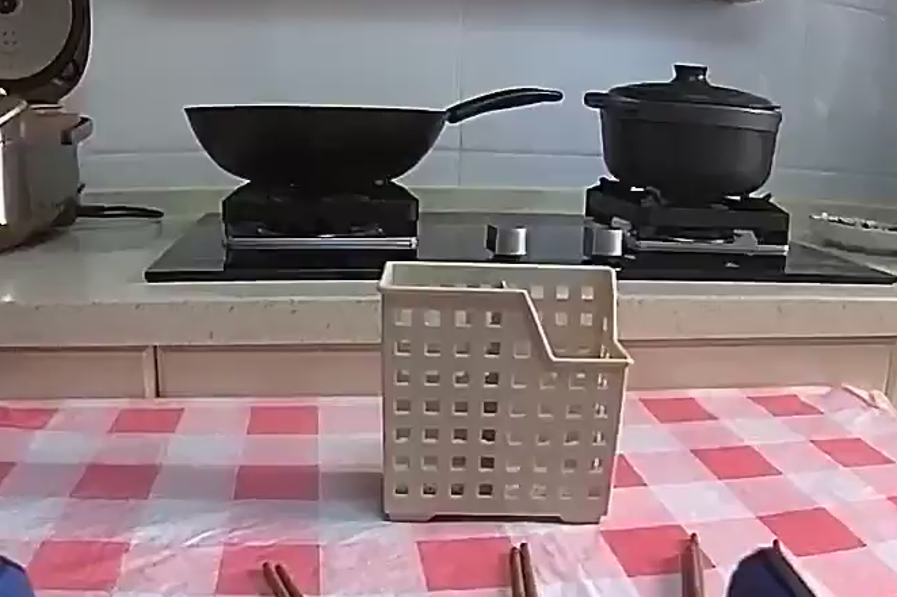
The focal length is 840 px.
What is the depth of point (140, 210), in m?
1.164
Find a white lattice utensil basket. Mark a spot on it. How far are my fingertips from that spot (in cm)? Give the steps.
Where the fingertips would meet: at (381, 547), depth ≈ 13.1 cm
White lattice utensil basket: at (496, 412), depth ≈ 48.3 cm
Forward = object depth − fingertip depth = 48.3 − 13.1 = 35.2 cm
Right of the fingertips ≈ 6.6 cm
Down from the fingertips ≈ 1.4 cm
Distance = √(forward² + right² + down²) = √(35.2² + 6.6² + 1.4²) = 35.8 cm
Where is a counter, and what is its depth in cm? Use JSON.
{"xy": [114, 283], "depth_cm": 74.5}
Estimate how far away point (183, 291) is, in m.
0.703
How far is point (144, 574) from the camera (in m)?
0.434
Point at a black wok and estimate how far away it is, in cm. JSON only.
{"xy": [331, 136], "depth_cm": 85.3}
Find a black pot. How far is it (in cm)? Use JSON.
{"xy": [683, 129], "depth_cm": 89.8}
